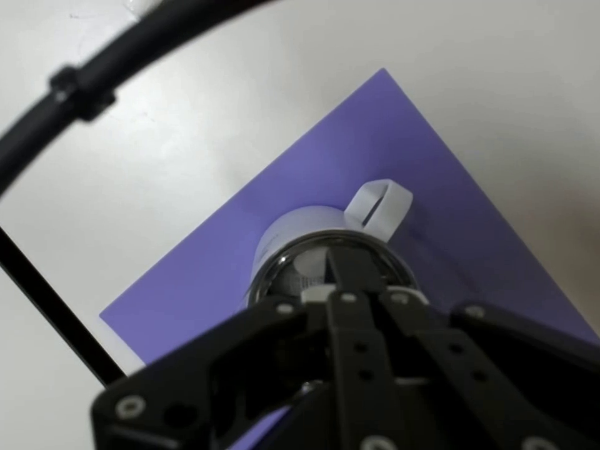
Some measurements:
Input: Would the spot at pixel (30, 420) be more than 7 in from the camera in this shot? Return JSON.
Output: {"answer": true}
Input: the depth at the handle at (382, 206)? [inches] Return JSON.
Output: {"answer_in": 9.2}
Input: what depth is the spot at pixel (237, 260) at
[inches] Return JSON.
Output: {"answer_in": 12.3}
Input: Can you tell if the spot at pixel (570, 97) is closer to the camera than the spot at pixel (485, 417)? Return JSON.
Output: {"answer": false}
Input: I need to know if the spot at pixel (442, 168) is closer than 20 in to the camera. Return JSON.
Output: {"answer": true}
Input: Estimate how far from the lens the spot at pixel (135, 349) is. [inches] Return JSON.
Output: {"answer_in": 12.7}
